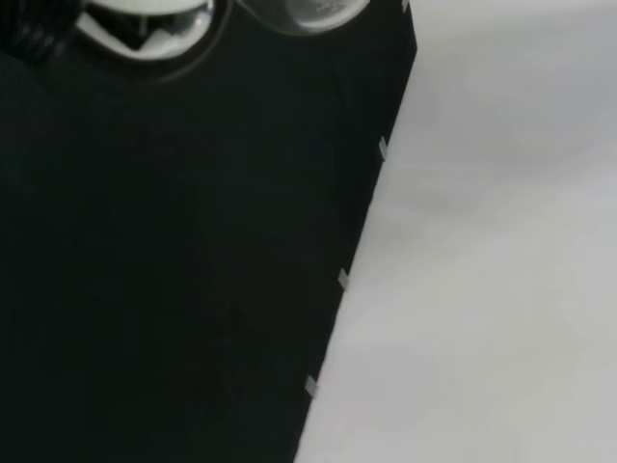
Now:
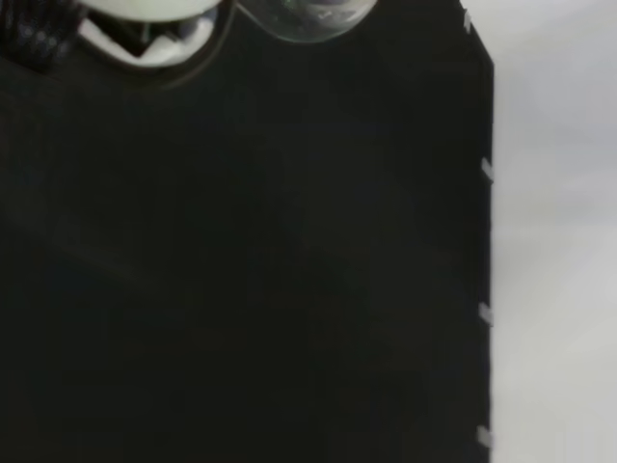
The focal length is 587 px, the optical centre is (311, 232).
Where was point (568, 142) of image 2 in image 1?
[457, 145]
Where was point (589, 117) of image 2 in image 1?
[482, 128]
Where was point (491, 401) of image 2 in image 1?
[326, 356]
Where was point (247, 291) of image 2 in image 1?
[131, 213]
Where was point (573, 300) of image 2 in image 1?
[419, 286]
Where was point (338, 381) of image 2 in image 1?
[197, 314]
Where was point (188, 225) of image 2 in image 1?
[88, 133]
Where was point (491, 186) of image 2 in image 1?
[381, 165]
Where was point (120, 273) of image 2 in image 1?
[7, 166]
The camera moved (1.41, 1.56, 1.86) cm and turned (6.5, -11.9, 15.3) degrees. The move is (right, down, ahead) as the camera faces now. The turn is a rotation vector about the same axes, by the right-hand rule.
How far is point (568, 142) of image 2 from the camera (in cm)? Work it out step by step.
Same point in image 1: (457, 145)
Lens distortion: small
With the camera's turn undone = (457, 145) rotated by (-6.5, 11.9, -15.3) degrees = (569, 154)
Disparity in y = 154 - 142 = 12 px
Pixels from centre = 154 - 232 = -78 px
Depth = (focal length × move down - pixels from centre × move ahead) / disparity = (587 × 1.56 - (-78) × 1.86) / 12 = (915.72 - (-145.08)) / 12 = 1060.8 / 12 = 88.4 cm
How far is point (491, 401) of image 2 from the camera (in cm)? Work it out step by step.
Same point in image 1: (326, 356)
Lens distortion: small
With the camera's turn undone = (326, 356) rotated by (-6.5, 11.9, -15.3) degrees = (496, 407)
Disparity in y = 407 - 401 = 6 px, too small to triangulate
Estimated depth ≈ 77.4 cm
